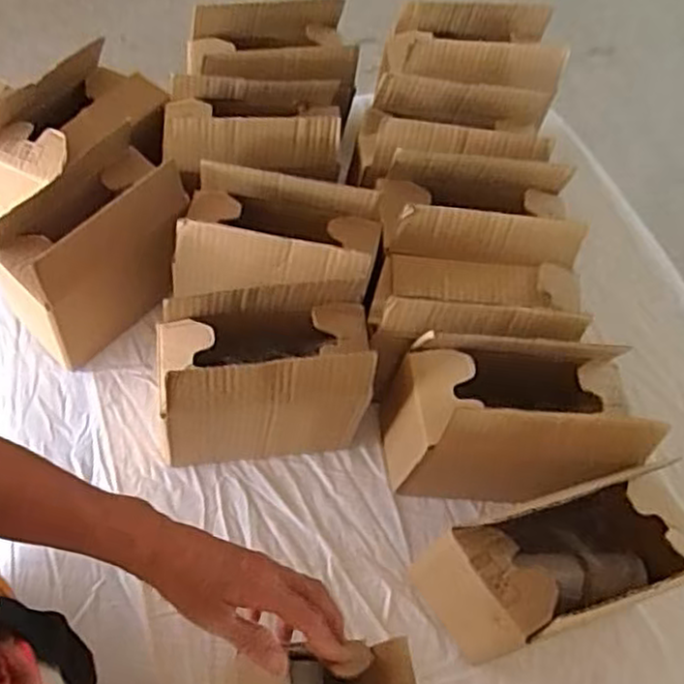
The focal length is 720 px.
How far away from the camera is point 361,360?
0.59 metres

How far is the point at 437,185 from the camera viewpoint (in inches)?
30.76

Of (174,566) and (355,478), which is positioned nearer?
(174,566)

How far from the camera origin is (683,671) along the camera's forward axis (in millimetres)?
667

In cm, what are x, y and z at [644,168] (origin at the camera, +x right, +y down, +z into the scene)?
(77.2, -44.3, 207.8)

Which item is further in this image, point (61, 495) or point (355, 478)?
point (355, 478)

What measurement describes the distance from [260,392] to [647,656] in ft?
1.37

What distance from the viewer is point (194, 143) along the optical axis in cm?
71.4

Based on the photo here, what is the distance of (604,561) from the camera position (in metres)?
0.64

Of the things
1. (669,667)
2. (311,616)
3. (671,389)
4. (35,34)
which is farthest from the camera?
(35,34)

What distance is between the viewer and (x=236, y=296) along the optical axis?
60.8cm

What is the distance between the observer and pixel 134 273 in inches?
28.47

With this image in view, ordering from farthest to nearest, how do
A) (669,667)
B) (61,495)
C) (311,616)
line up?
(669,667) → (311,616) → (61,495)

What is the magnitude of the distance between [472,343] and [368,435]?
0.17 metres

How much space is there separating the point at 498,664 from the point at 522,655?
23 mm

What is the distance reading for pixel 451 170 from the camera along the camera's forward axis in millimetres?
757

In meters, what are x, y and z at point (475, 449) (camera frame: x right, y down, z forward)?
(0.107, 0.091, 0.616)

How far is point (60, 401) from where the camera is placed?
0.70 metres

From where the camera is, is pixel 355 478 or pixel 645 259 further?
pixel 645 259

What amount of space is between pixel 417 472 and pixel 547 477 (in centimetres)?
10.9

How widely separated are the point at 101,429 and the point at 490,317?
38.4 centimetres

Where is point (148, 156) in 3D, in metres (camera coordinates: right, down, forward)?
(-0.204, -0.192, 0.743)

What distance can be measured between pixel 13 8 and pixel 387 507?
1959 millimetres
